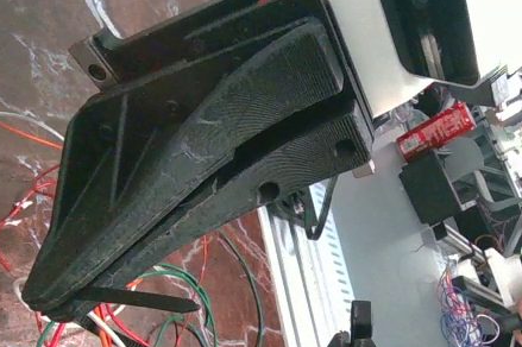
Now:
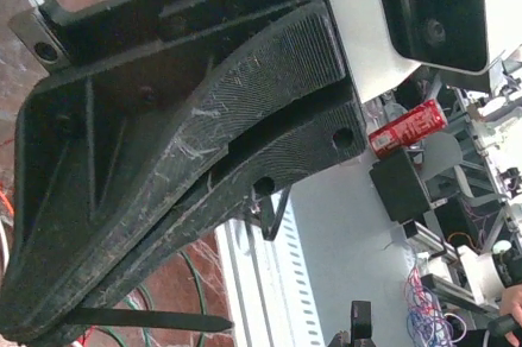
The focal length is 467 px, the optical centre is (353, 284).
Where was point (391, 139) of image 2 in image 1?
[420, 142]
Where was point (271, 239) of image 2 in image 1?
[314, 239]
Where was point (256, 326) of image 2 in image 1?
[303, 323]
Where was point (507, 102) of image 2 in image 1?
out of view
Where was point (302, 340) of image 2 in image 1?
hidden
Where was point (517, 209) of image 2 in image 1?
out of view
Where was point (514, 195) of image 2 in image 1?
out of view
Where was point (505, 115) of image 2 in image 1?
out of view
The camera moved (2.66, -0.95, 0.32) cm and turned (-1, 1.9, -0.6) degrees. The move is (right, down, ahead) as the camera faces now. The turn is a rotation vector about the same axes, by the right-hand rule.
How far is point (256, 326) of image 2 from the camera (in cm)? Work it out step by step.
Match in image 1: (303, 323)
Lens distortion: small
Corrected for the turn = (303, 323) rotated by (1, -1.9, 0.6) degrees = (287, 314)
Parallax in x = 287 − 256 = 31 px
Pixels from centre = 287 − 353 = -66 px
Depth = (focal length × move right − pixels from centre × move ahead) ÷ parallax = (467 × 2.66 − (-66) × 0.32) ÷ 31 = (1242.22 − (-21.12)) ÷ 31 = 1263.34 ÷ 31 = 40.8 cm
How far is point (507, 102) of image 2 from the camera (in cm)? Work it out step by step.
Match in image 1: out of view, so can't triangulate
Depth ≈ 308.5 cm
